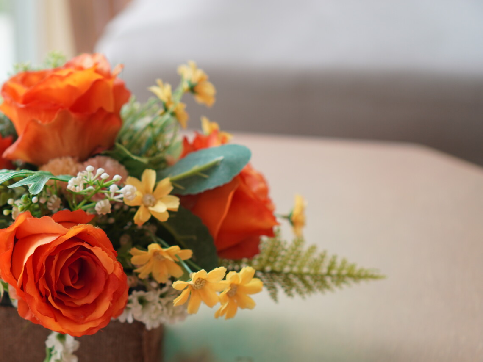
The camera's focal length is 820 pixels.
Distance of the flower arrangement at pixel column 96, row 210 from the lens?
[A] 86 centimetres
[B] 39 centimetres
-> B
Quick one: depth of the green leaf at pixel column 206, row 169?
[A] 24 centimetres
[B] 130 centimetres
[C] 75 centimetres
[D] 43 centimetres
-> D
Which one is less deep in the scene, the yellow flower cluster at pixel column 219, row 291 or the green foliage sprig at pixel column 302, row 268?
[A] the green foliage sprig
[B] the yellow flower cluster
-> B
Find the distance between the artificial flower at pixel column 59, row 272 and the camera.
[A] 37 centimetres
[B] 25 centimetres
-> A
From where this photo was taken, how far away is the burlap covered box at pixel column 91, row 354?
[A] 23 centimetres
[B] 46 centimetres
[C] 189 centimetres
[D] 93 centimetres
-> B
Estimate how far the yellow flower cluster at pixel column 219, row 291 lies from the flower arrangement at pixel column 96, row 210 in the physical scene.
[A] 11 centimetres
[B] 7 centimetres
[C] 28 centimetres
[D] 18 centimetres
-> B
